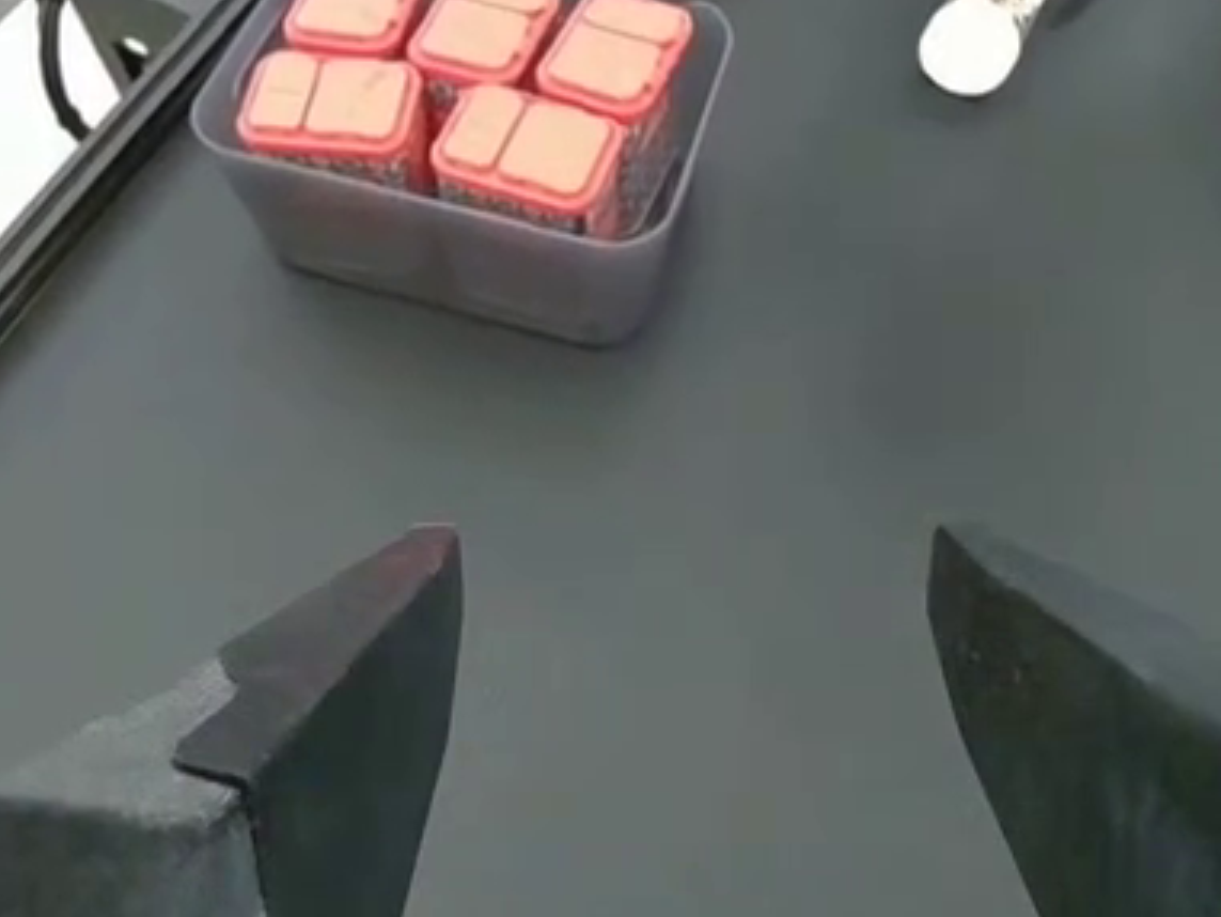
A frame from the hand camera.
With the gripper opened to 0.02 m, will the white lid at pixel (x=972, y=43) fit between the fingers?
No
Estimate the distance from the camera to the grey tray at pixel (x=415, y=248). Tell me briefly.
0.419 m, roughly.
